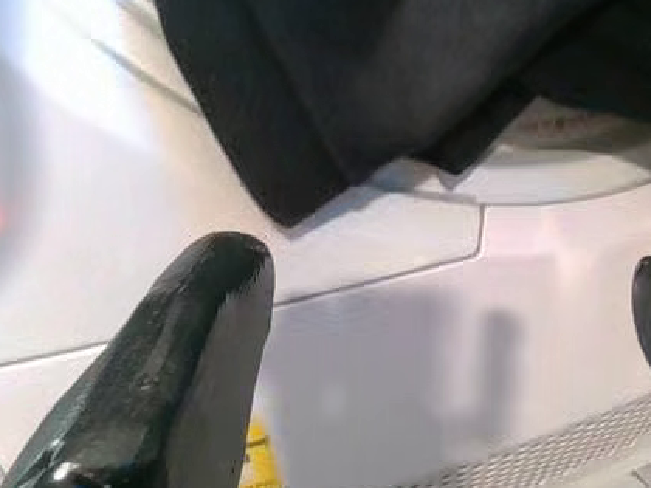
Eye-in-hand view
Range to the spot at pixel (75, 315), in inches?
Somewhere near 7.7 in.
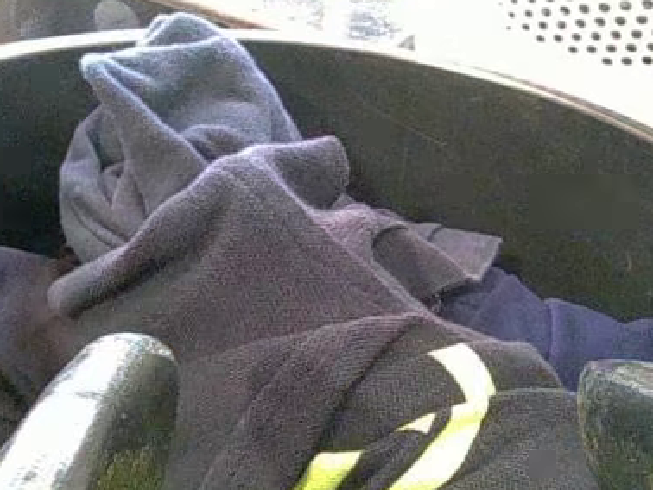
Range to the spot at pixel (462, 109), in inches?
Somewhere near 10.4 in.
